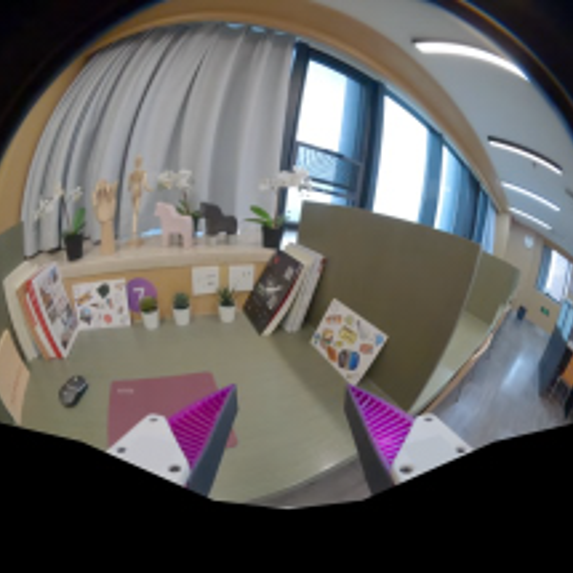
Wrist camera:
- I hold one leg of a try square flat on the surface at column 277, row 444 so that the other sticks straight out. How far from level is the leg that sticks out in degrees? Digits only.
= 90
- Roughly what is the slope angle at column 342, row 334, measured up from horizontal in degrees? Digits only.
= 69
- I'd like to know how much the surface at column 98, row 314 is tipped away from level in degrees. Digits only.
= 80
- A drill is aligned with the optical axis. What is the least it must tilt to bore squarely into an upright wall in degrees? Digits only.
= 22
